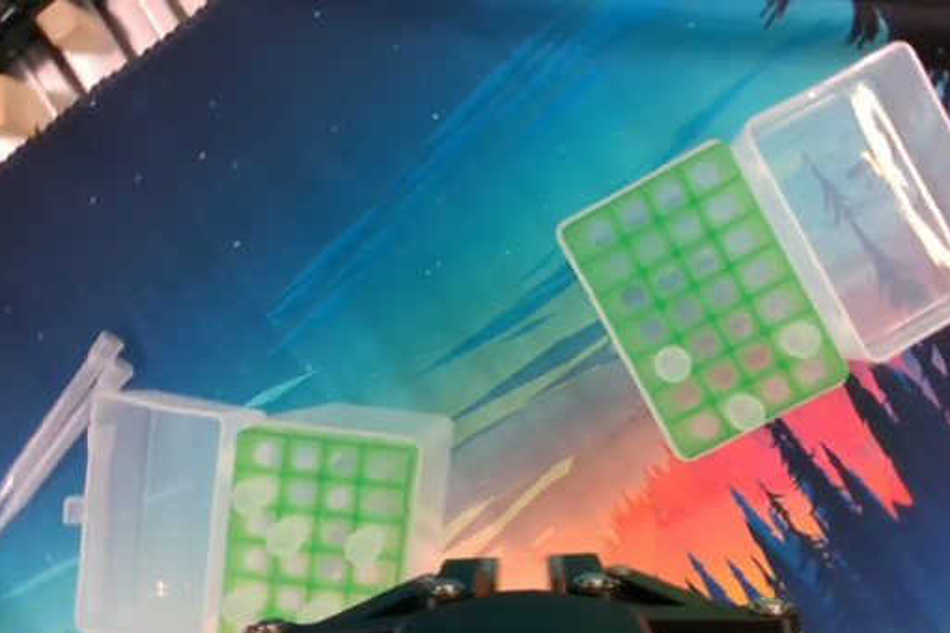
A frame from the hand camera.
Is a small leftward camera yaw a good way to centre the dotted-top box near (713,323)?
No.
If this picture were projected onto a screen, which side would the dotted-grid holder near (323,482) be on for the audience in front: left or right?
Left.
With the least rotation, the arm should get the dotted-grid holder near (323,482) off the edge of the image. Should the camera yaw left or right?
Right.
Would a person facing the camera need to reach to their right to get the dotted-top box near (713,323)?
No.
